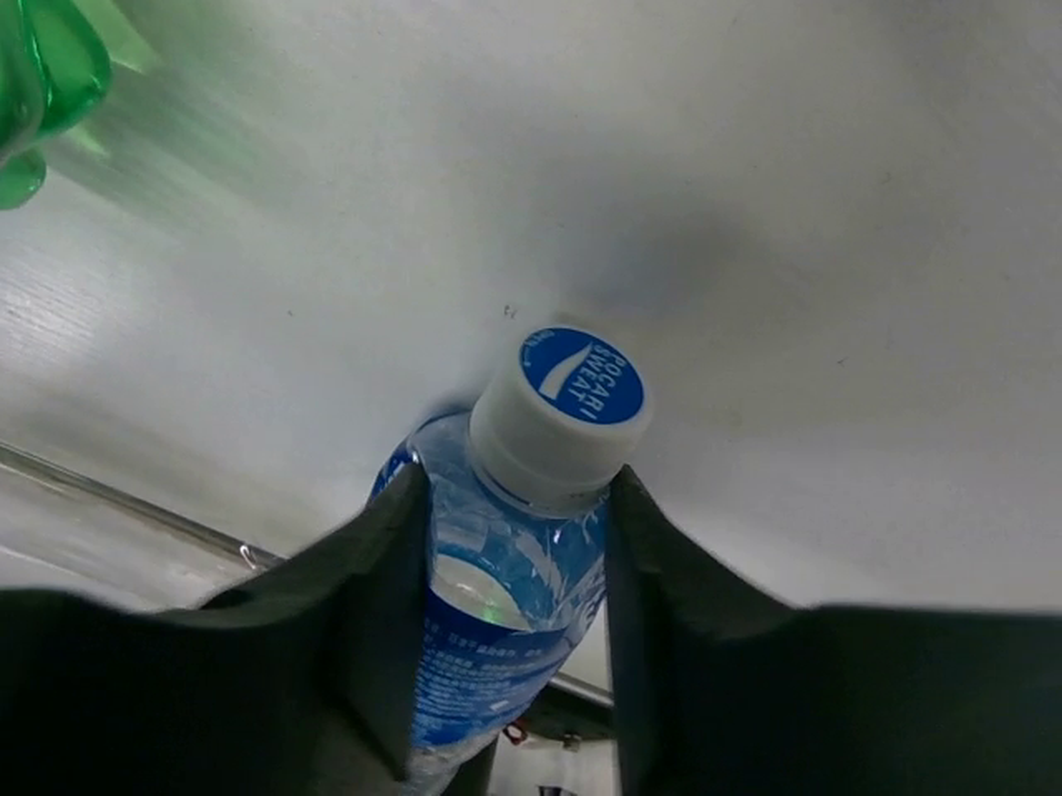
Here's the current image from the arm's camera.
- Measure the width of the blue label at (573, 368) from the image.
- ~2.5 cm
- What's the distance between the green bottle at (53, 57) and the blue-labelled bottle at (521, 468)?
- ~9.7 cm
